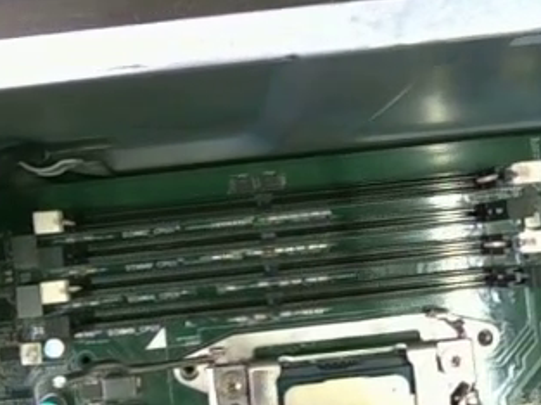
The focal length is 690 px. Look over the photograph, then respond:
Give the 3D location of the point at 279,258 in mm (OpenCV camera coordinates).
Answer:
(2, 18, 216)

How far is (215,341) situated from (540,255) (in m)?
0.100

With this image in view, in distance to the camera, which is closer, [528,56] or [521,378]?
[528,56]

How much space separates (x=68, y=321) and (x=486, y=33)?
0.152 metres

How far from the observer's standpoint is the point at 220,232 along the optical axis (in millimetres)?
215

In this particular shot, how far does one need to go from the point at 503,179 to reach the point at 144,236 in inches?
4.34

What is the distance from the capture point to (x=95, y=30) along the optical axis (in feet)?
0.224

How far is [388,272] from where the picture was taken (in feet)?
0.716

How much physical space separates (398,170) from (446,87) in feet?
0.217

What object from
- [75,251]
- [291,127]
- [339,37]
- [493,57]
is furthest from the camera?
[75,251]

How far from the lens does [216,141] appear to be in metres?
0.189

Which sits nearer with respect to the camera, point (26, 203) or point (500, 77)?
point (500, 77)

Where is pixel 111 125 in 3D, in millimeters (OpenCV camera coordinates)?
(-39, -19, 166)

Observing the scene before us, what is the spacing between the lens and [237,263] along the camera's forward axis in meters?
0.214

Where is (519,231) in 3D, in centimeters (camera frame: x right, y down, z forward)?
(7.6, 0.9, 21.6)

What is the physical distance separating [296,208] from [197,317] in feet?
0.152

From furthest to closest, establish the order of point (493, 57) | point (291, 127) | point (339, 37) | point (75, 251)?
1. point (75, 251)
2. point (291, 127)
3. point (493, 57)
4. point (339, 37)

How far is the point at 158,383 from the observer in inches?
8.28

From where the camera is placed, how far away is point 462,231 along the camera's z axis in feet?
0.721

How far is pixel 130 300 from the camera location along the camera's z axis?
210mm

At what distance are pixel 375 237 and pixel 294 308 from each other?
3.4 centimetres

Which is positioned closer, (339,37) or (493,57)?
(339,37)

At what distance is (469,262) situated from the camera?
220 millimetres
